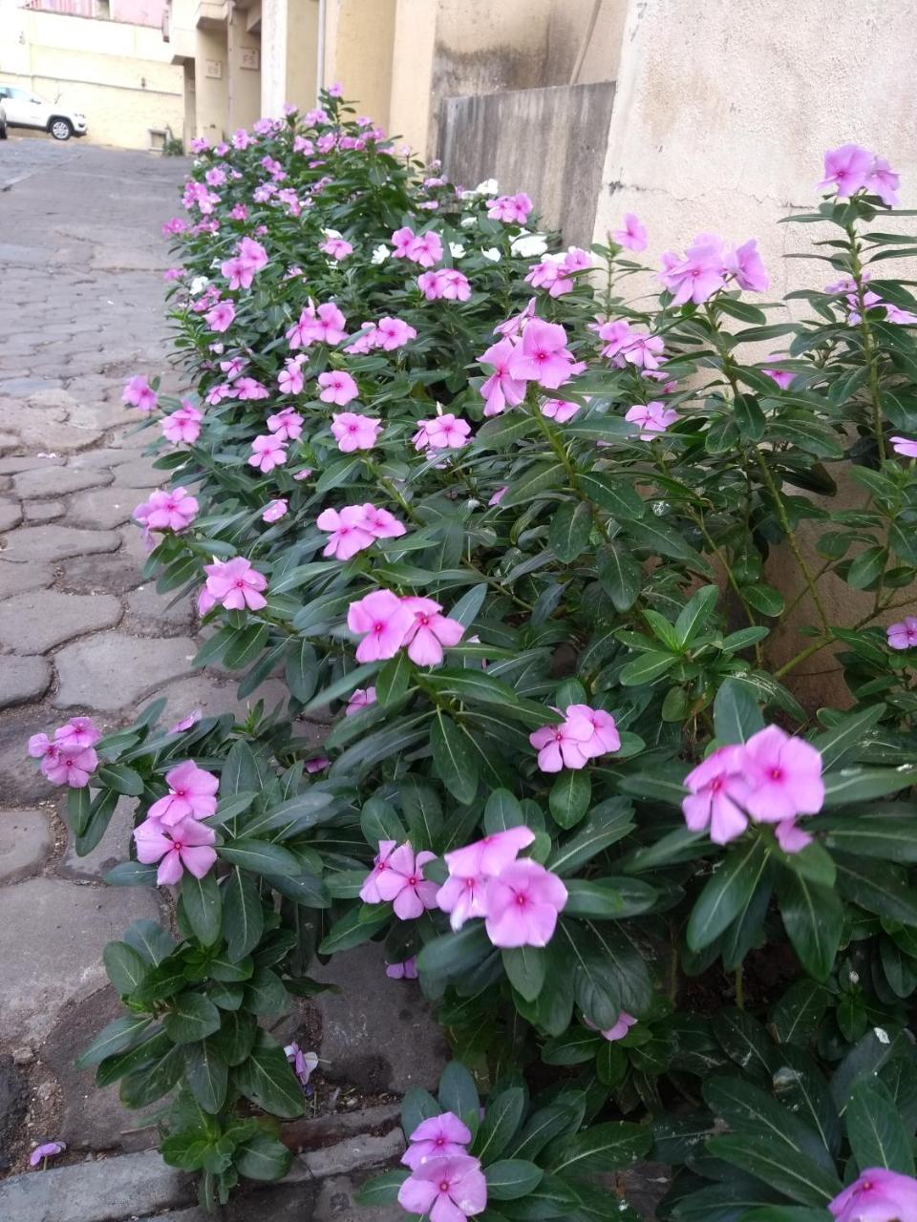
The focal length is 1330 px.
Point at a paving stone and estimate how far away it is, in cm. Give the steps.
Pixel: (79, 1086)
Edge pixels: (71, 1003), (107, 1148)
Size in the image = √((107 - 71)² + (1148 - 1003)²) = 149 px
Physical size ≈ 10.2 cm
Depth = focal length × physical size / size in the image = 1330 × 10.2 / 149 = 91.0 cm
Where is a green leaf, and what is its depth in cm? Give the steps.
Pixel: (726, 894)
Edge pixels: (690, 947), (762, 840)
Size in the image = √((762 - 690)² + (947 - 840)²) = 129 px
Physical size ≈ 5.9 cm
Depth = focal length × physical size / size in the image = 1330 × 5.9 / 129 = 60.8 cm
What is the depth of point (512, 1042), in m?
0.789
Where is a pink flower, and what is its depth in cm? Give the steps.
Pixel: (781, 776)
Edge pixels: (768, 726), (793, 816)
Size in the image = √((793 - 768)² + (816 - 726)²) = 93 px
Physical size ≈ 4.0 cm
Depth = focal length × physical size / size in the image = 1330 × 4.0 / 93 = 57.2 cm
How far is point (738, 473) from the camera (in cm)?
100.9
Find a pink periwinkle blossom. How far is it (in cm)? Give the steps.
Pixel: (523, 904)
Edge pixels: (504, 948), (541, 865)
Size in the image = √((541 - 504)² + (948 - 865)²) = 91 px
Physical size ≈ 4.2 cm
Depth = focal length × physical size / size in the image = 1330 × 4.2 / 91 = 61.4 cm
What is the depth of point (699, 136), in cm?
136.0
